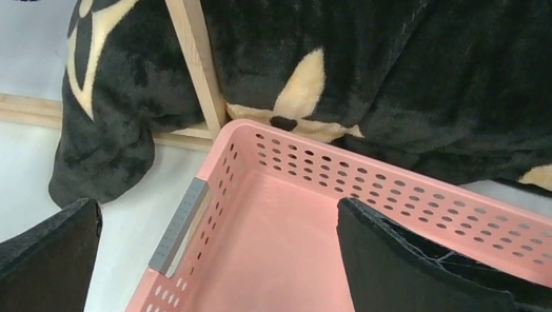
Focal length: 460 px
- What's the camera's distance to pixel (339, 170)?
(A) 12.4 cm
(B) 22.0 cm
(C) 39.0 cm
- (C) 39.0 cm
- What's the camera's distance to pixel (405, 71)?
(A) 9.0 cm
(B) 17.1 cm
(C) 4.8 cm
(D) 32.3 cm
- (D) 32.3 cm
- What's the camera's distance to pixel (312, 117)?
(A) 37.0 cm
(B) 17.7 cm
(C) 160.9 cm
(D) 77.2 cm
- (A) 37.0 cm
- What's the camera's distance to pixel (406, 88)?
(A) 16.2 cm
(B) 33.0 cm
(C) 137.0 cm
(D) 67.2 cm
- (B) 33.0 cm
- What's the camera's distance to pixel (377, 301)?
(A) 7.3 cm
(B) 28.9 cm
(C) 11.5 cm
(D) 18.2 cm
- (C) 11.5 cm
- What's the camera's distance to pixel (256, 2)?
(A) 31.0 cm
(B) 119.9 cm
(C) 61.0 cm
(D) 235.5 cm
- (A) 31.0 cm
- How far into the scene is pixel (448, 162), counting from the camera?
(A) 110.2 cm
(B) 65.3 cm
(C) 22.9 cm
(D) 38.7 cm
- (D) 38.7 cm
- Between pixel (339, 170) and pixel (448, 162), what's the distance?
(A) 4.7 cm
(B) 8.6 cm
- (B) 8.6 cm
